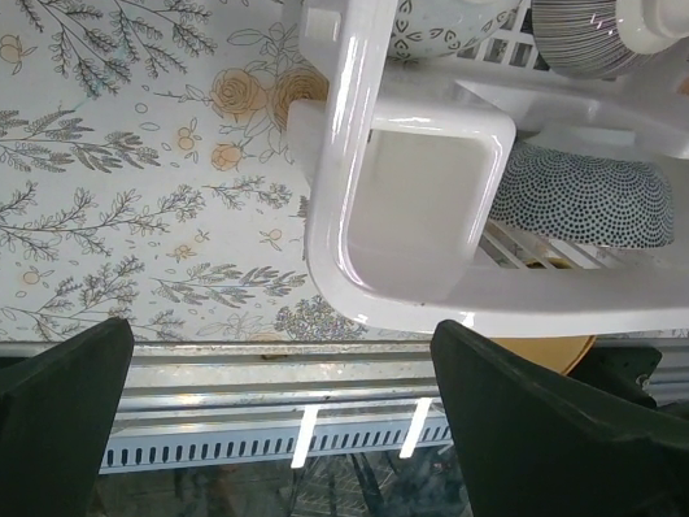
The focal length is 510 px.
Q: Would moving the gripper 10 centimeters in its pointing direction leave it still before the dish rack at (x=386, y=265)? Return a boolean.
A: false
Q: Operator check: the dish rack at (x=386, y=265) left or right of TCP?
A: Should be right.
